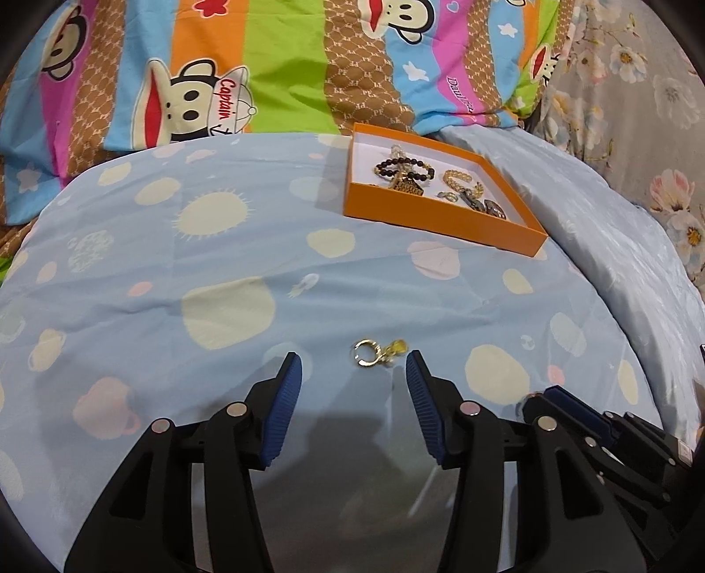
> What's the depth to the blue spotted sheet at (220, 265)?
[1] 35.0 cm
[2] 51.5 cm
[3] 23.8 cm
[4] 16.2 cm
4
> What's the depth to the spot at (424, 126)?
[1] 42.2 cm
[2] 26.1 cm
1
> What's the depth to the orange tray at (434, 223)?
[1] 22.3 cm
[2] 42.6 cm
1
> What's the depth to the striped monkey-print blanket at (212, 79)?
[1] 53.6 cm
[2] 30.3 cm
2
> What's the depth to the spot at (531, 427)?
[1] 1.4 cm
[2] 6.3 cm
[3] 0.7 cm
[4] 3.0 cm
2
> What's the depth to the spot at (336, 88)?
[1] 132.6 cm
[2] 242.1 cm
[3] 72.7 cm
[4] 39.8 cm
4
